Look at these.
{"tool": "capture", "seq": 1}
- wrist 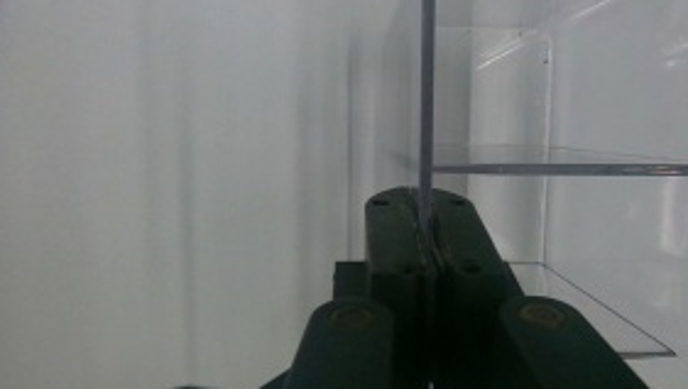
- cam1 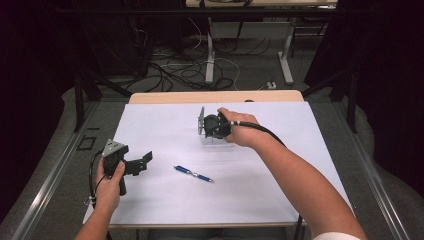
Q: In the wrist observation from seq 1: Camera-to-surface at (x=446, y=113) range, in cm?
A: About 20.2 cm
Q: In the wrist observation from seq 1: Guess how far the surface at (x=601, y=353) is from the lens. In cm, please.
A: About 6.1 cm
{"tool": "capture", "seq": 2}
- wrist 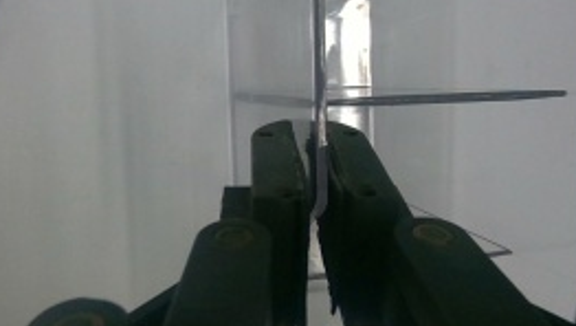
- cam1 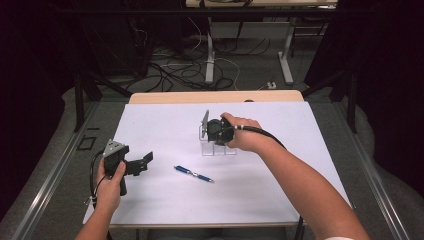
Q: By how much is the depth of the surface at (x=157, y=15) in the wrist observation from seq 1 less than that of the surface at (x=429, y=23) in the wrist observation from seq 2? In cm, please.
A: 3.2 cm
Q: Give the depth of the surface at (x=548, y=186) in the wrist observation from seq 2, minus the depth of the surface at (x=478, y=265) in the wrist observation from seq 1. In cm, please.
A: 16.0 cm
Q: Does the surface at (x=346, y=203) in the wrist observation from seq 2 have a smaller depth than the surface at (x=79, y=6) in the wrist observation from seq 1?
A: Yes
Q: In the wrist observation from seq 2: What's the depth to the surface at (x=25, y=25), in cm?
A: About 15.8 cm
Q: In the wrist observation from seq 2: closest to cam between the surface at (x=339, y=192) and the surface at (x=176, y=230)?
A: The surface at (x=339, y=192)
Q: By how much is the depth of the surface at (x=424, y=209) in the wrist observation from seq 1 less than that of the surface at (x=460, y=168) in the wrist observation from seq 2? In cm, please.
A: 12.8 cm
